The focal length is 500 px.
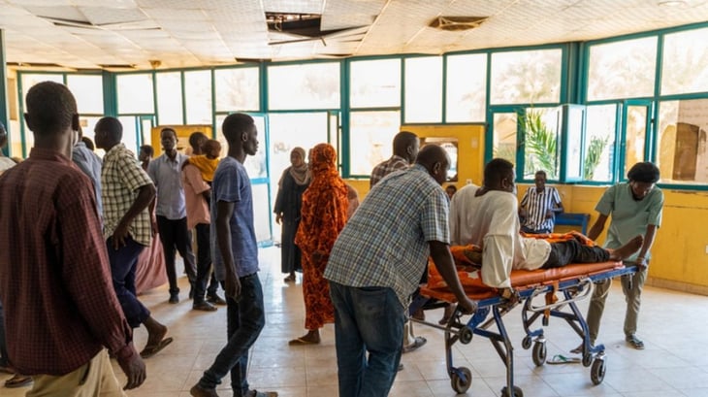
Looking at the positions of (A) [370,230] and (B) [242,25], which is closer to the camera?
(A) [370,230]

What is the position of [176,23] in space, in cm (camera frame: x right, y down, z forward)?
(-230, -225, 651)

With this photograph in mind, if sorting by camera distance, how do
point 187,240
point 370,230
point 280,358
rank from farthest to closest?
point 187,240 > point 280,358 > point 370,230

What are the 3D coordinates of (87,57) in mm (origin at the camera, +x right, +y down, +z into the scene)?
(-4704, -2485, 8914)

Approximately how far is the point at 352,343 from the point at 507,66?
673cm

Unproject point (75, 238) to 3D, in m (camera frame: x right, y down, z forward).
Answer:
(-0.87, 0.12, 1.57)

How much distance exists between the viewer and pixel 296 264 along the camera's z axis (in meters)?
6.25

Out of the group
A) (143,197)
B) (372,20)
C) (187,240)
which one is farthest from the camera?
(372,20)

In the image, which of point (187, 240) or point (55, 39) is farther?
point (55, 39)

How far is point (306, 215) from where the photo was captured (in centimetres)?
397

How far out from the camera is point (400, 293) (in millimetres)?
2385

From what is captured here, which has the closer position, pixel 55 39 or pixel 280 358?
pixel 280 358

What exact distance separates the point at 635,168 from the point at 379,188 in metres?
2.67

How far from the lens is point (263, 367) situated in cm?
385

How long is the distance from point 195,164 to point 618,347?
14.4 feet

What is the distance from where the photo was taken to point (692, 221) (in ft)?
20.6

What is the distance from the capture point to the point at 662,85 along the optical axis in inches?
261

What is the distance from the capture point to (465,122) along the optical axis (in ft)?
27.7

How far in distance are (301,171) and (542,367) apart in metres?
3.34

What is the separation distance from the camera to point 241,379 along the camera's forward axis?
306cm

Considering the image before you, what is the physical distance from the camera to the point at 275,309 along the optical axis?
532 centimetres

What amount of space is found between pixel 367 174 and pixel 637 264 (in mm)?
5838

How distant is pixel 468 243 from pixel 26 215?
2638 mm
